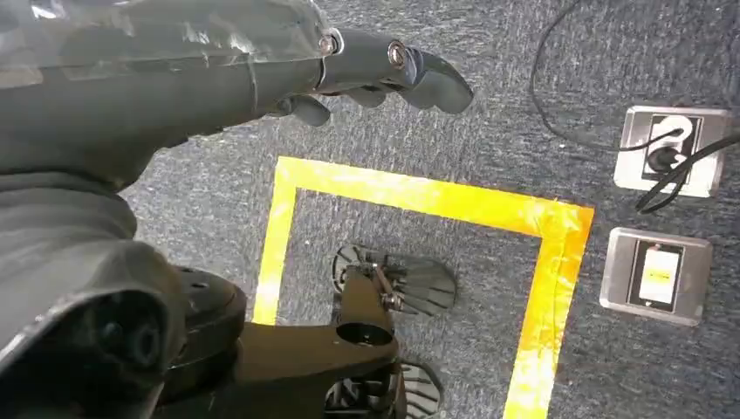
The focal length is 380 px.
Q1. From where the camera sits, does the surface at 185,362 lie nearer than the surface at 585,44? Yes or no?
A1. yes

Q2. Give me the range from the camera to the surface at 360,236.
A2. Roughly 69.8 cm from the viewpoint.

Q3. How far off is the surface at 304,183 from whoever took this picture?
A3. It's roughly 75.5 cm from the lens.

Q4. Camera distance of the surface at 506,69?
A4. Roughly 58.8 cm.

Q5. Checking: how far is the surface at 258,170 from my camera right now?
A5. About 81.1 cm from the camera.

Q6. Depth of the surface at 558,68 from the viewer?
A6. I'd estimate 55.7 cm.

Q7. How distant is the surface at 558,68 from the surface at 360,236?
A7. My estimate is 41.7 cm.

